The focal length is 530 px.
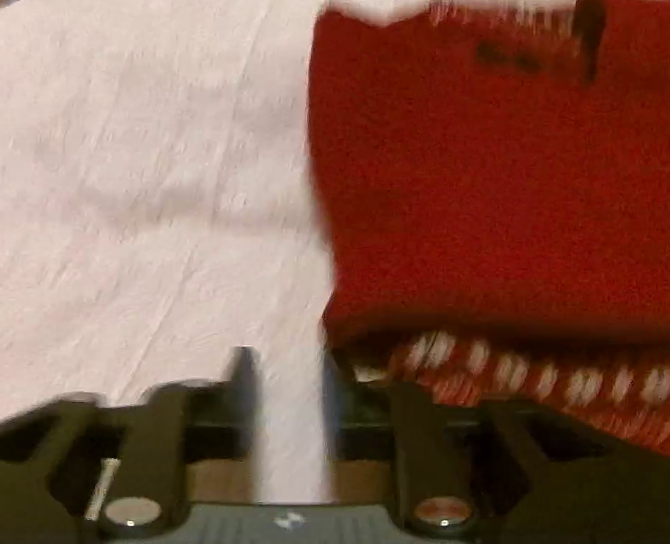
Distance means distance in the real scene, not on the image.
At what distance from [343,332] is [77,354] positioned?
8.6cm

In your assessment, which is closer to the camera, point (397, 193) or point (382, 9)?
point (397, 193)

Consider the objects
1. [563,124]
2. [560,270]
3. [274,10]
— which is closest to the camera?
[560,270]

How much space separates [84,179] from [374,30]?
145 mm

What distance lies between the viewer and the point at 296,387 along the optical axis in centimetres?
15.1

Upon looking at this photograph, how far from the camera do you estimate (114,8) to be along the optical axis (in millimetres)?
264

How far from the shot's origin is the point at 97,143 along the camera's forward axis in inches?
8.17

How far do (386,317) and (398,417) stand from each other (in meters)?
0.059

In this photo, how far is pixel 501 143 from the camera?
189mm

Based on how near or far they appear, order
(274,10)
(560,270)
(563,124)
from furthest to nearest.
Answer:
(274,10) > (563,124) > (560,270)

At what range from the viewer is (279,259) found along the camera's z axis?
172mm

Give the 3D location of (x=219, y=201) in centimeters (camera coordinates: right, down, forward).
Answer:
(-4.1, -2.5, 18.6)

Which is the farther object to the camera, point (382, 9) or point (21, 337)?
point (382, 9)

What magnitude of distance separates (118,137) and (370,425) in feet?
0.566

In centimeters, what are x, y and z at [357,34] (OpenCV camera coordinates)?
(1.2, -10.8, 22.5)

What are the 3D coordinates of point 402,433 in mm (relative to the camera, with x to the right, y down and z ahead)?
(12, 27, 87)

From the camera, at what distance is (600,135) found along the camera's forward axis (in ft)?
0.612

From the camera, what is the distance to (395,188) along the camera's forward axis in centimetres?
18.1

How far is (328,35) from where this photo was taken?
22.5 centimetres

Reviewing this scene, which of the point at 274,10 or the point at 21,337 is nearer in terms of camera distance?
the point at 21,337

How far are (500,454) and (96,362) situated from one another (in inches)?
5.01

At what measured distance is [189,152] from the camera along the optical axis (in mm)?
199

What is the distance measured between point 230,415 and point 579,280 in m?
0.110
